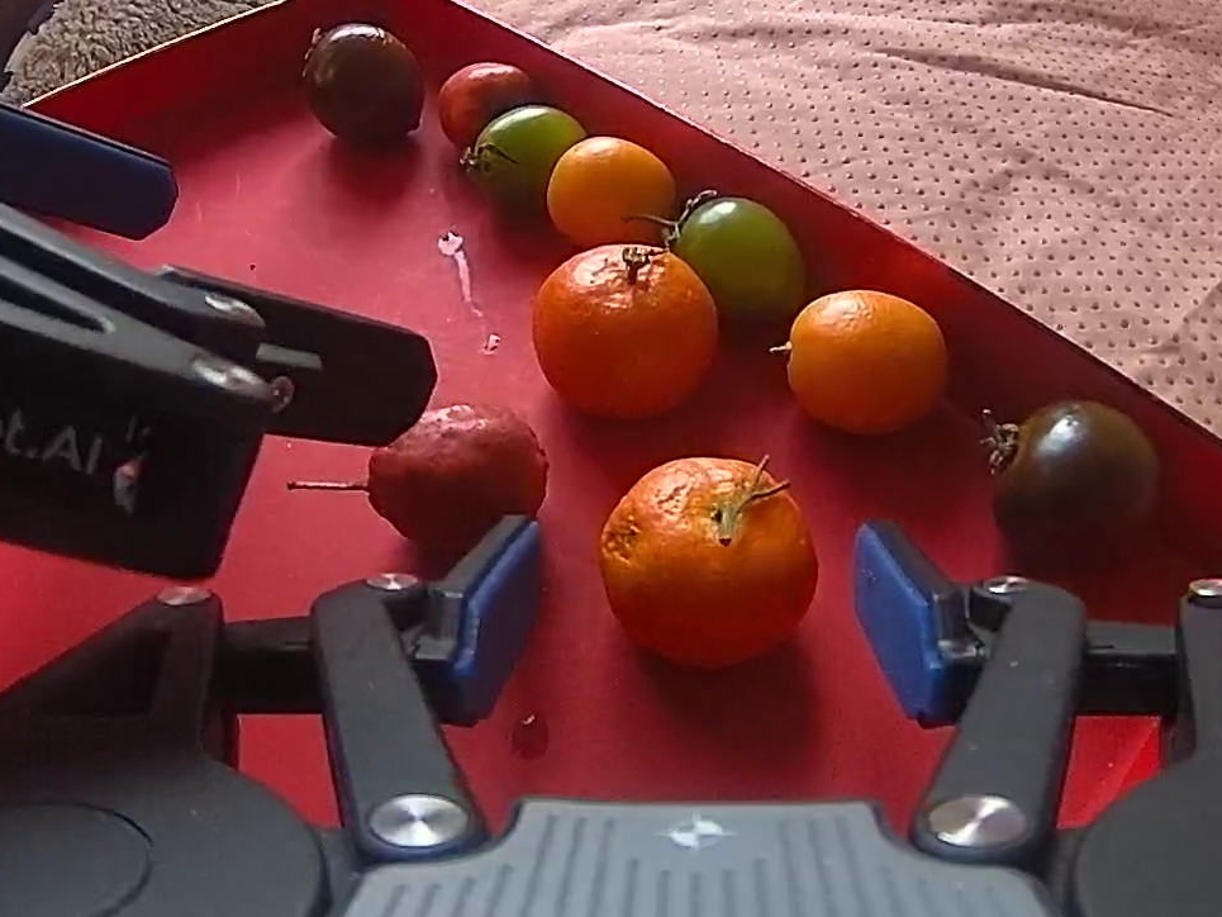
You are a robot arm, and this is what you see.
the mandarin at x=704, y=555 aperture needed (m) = 0.037
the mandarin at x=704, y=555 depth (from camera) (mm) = 156
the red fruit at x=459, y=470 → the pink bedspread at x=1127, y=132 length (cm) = 26.6
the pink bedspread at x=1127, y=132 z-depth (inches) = 12.4
